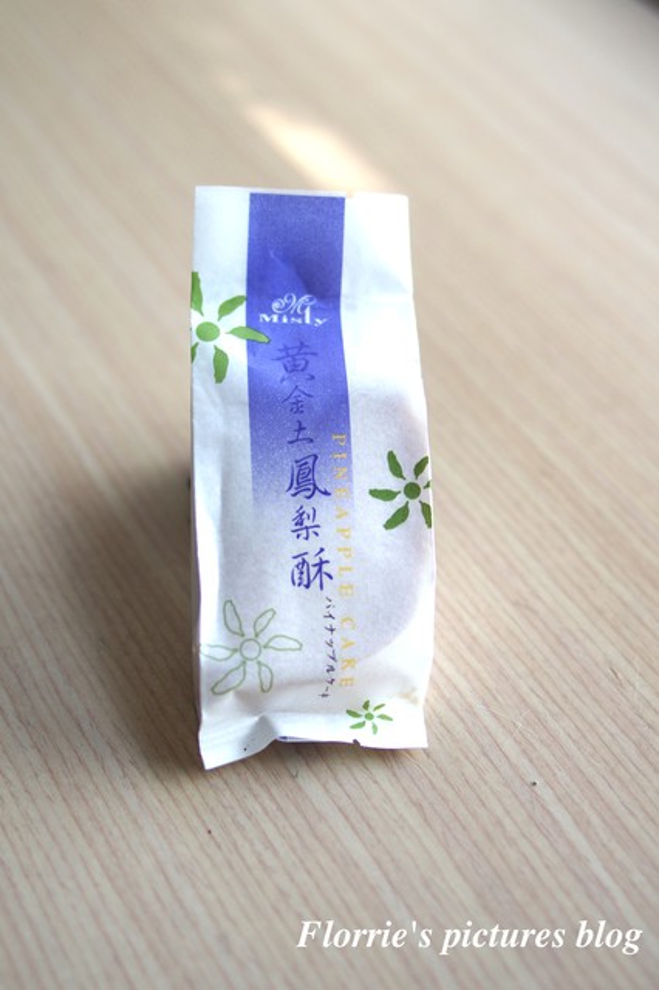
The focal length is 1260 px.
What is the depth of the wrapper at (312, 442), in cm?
30.4
